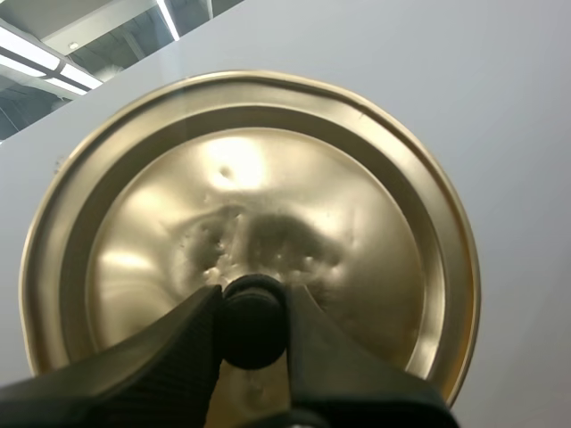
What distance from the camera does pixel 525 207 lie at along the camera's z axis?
416 mm

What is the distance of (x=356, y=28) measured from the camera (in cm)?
39.0

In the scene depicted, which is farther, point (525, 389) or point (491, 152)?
point (525, 389)

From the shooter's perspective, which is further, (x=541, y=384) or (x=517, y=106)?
(x=541, y=384)

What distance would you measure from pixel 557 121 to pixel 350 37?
0.863ft

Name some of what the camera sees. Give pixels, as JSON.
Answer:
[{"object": "lid", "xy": [267, 178]}]

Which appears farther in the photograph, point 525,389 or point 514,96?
point 525,389

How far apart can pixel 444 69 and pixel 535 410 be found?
475 millimetres

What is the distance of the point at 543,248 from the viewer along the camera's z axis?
16.81 inches

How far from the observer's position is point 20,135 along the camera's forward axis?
1.262ft

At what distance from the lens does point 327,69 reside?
39.1 cm

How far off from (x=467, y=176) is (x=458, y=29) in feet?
0.550

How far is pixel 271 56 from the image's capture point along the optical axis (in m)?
0.390

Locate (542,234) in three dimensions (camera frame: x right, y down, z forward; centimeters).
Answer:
(31.0, 2.6, 42.4)

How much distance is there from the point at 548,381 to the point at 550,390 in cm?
1.7

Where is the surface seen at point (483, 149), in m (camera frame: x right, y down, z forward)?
(0.222, -0.074, 0.399)

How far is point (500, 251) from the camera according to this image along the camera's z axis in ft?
1.373

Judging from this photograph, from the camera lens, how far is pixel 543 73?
396 millimetres
